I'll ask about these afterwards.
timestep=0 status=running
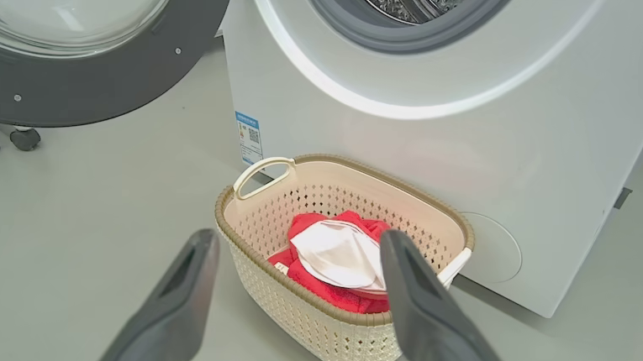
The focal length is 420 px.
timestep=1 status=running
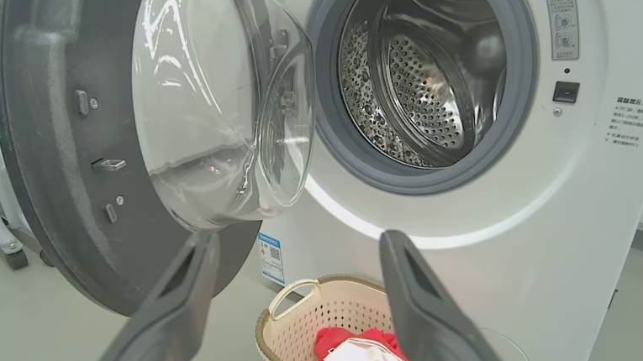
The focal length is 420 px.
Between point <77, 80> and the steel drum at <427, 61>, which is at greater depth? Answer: The steel drum at <427, 61>.
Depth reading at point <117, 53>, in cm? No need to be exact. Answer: Approximately 29 cm.
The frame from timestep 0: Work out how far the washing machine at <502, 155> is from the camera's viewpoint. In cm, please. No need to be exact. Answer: Approximately 47 cm.
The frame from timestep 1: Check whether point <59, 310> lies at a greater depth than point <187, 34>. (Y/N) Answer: Y.
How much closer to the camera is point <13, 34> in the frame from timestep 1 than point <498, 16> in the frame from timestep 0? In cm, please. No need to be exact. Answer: 20 cm.
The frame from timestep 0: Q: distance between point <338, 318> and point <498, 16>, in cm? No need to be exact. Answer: Approximately 33 cm.
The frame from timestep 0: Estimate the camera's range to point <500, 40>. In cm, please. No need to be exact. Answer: Approximately 44 cm.
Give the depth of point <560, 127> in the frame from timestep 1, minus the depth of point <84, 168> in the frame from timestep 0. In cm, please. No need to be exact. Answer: -38 cm.
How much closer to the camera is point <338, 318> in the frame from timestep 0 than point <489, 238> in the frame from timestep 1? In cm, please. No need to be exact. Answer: 13 cm.
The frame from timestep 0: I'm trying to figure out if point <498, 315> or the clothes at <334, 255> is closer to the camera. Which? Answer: The clothes at <334, 255>.
